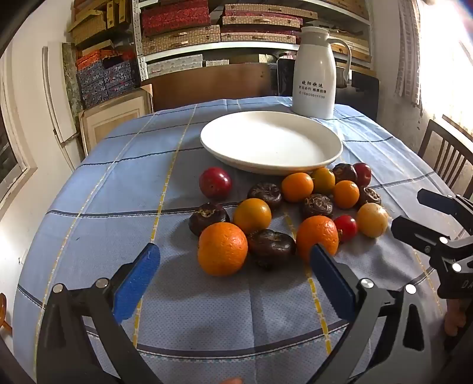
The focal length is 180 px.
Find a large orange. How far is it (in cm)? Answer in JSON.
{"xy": [222, 251], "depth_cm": 13.2}
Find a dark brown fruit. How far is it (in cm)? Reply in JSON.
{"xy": [209, 214], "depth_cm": 19.2}
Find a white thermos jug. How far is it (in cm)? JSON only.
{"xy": [314, 71], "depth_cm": 39.2}
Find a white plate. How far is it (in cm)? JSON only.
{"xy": [258, 141], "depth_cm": 33.9}
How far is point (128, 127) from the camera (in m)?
0.524
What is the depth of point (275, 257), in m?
0.141
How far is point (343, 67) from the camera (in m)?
1.035
